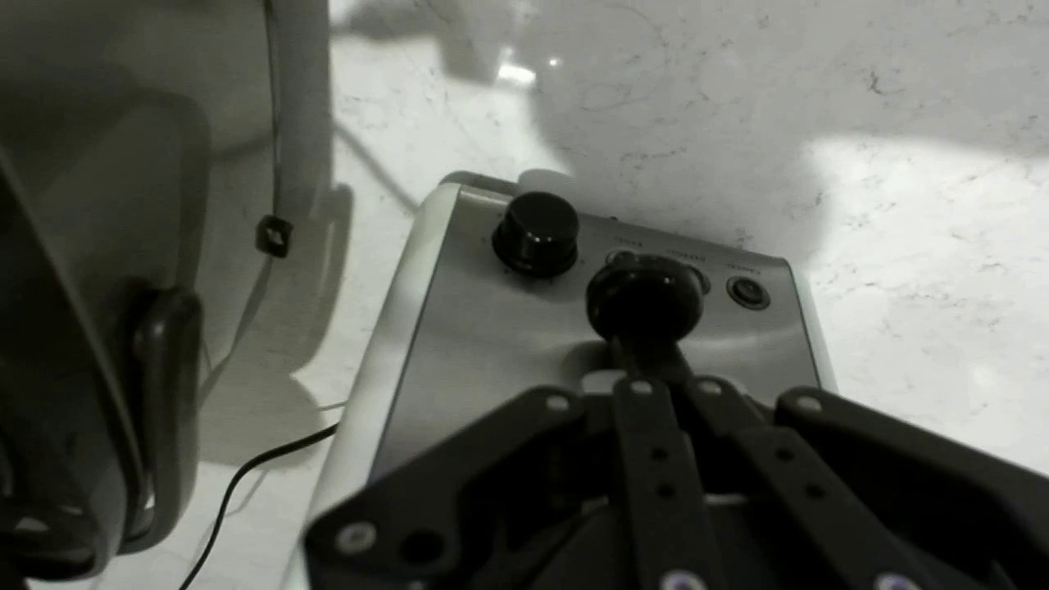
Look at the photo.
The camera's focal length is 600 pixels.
### What does the black dial at [533, 240] measure across?
(A) 15 mm
(B) 27 mm
B

### distance camera the black dial at [533, 240]
(A) 86 mm
(B) 129 mm
(C) 193 mm
(D) 57 mm
C

